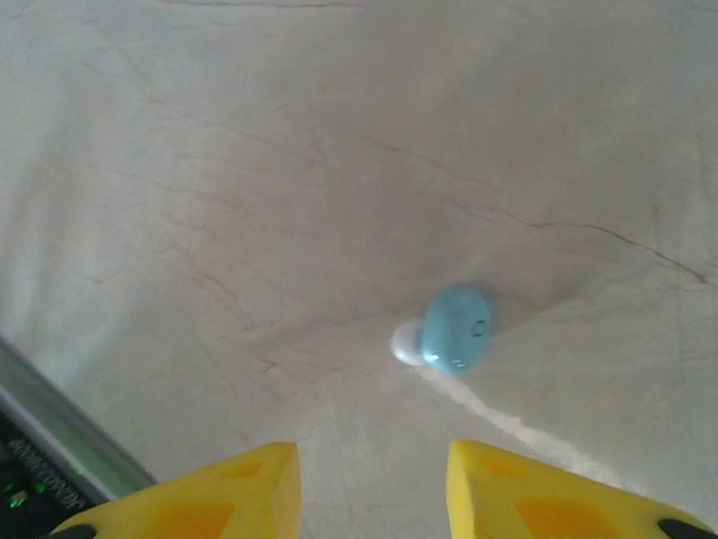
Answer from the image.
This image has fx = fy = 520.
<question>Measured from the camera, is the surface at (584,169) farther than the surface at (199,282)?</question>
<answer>No.</answer>
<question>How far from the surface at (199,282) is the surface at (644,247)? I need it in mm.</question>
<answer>Roughly 133 mm.</answer>
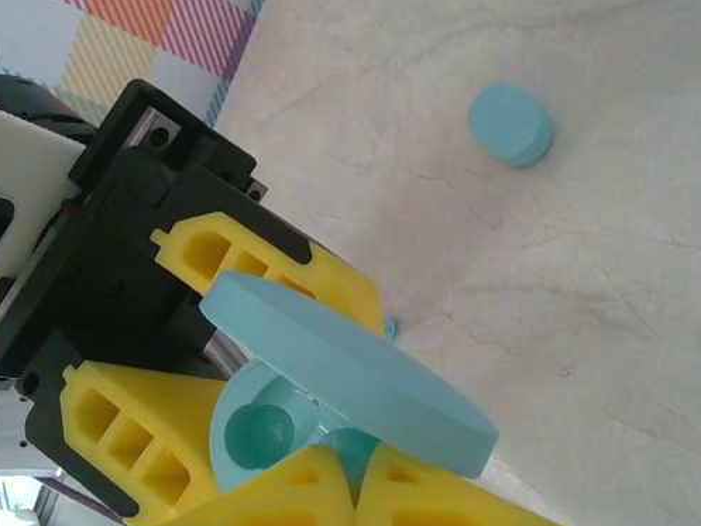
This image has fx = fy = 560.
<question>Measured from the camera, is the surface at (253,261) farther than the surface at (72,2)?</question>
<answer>No.</answer>
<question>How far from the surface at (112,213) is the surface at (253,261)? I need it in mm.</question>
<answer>Roughly 39 mm.</answer>
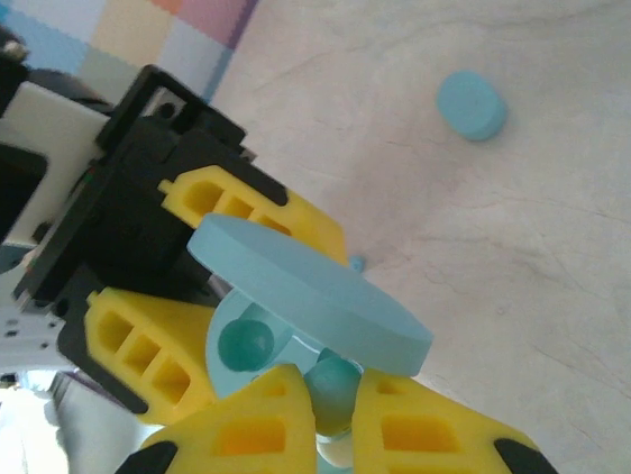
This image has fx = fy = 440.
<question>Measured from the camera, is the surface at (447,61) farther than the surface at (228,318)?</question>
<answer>Yes.</answer>
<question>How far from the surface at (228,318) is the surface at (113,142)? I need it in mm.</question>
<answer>Roughly 76 mm.</answer>
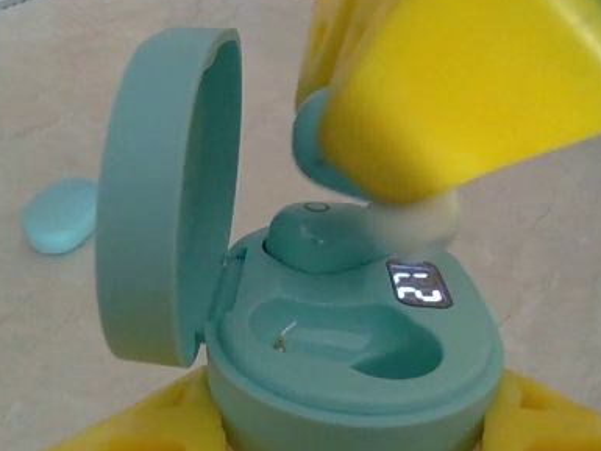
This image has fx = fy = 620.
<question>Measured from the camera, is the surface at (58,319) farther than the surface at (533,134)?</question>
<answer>Yes.</answer>
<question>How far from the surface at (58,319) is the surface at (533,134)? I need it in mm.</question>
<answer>Roughly 376 mm.</answer>
